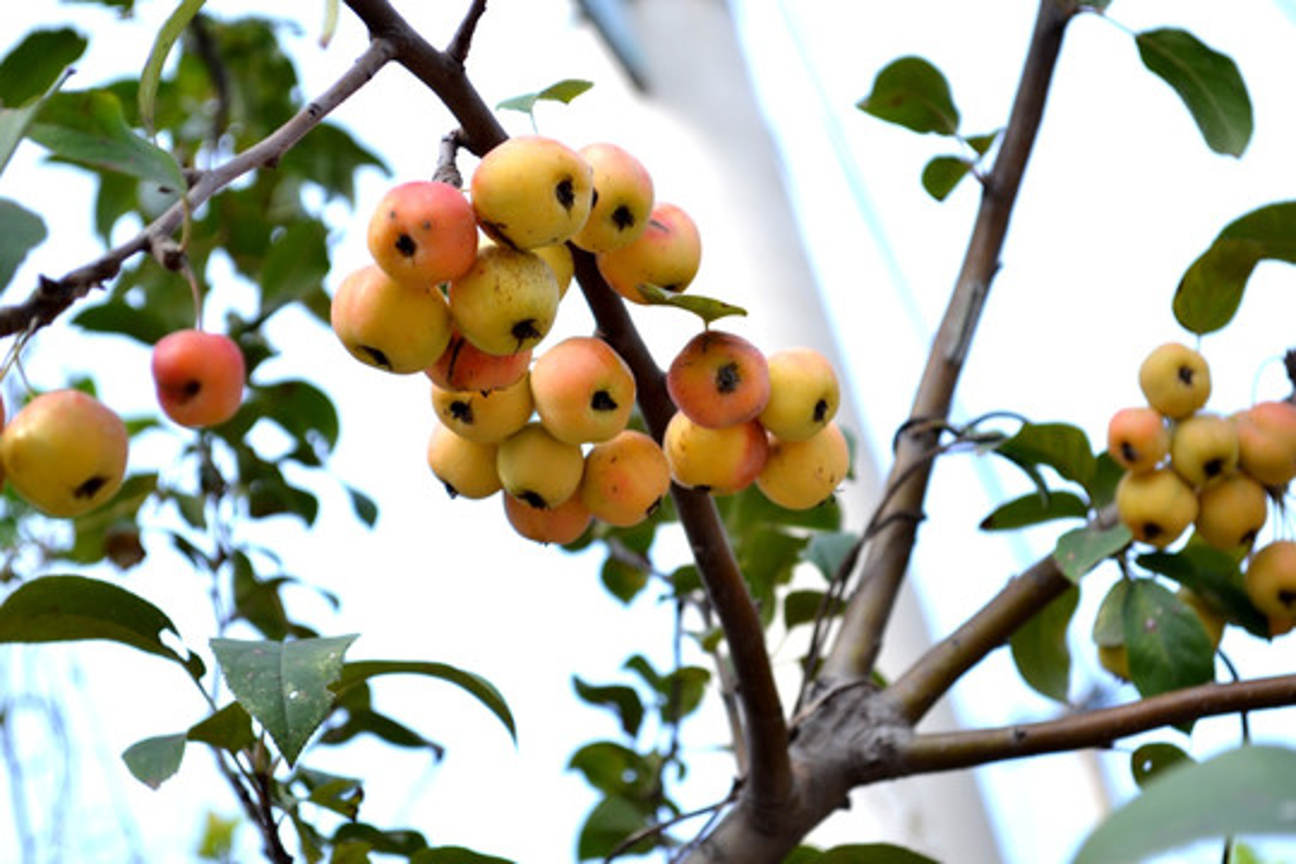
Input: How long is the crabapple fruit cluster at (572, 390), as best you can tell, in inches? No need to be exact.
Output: 5 inches
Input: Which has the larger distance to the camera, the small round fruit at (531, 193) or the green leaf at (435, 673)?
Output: the green leaf
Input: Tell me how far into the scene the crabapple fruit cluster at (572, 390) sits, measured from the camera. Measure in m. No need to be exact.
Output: 0.50 metres
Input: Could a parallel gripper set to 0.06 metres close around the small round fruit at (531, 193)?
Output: yes
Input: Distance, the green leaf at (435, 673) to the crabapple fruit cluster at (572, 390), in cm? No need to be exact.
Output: 11 centimetres
